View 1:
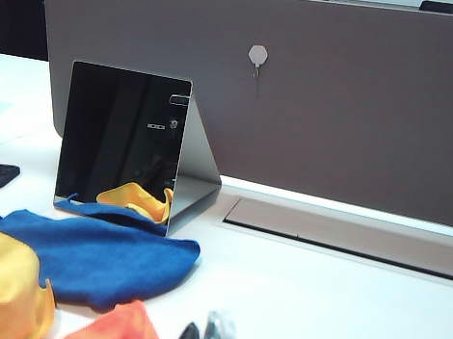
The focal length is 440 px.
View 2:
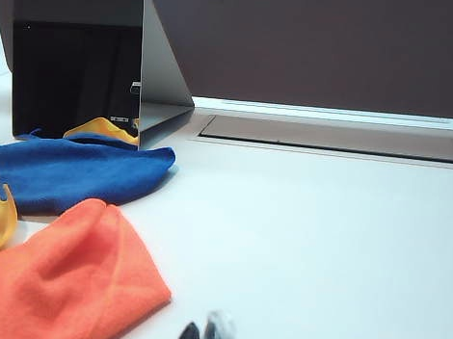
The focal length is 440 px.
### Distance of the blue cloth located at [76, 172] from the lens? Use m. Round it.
0.53

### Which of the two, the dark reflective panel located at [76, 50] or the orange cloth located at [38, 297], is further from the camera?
dark reflective panel

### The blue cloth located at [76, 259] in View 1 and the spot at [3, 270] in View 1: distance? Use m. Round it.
0.13

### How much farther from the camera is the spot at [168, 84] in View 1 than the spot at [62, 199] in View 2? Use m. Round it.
0.17

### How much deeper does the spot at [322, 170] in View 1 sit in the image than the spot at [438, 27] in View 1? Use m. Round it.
0.14

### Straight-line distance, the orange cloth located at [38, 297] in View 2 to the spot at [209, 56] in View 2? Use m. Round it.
0.51

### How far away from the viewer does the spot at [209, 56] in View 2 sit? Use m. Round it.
0.73

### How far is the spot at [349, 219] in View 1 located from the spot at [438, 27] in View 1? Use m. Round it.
0.33

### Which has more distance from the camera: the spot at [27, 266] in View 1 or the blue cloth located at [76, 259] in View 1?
blue cloth located at [76, 259] in View 1

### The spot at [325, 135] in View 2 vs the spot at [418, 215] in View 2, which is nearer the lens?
spot at [418, 215] in View 2

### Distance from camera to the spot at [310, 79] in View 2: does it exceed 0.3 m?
yes

